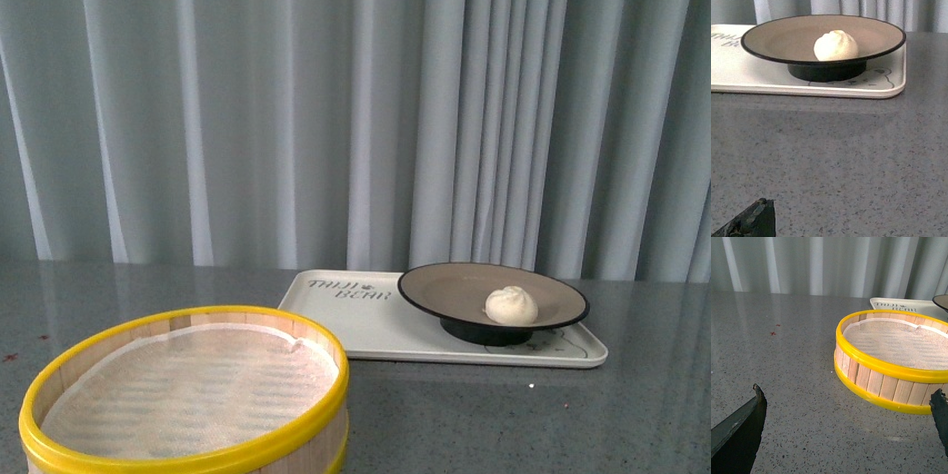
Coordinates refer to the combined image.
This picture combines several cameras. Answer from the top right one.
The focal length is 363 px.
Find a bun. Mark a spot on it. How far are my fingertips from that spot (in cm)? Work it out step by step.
Where the fingertips would meet: pixel (913, 210), depth ~ 10.0 cm
Bun: pixel (835, 45), depth ~ 46.7 cm
Forward = object depth - fingertip depth = 46.7 - 10.0 = 36.7 cm
Right of the fingertips ~ -7.2 cm
Down from the fingertips ~ -13.0 cm
Distance = sqrt(forward**2 + right**2 + down**2) = sqrt(36.7**2 + (-7.2)**2 + (-13.0)**2) = 39.6 cm
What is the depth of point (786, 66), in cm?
52.7
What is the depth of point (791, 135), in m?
0.372
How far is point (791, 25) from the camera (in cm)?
57.9
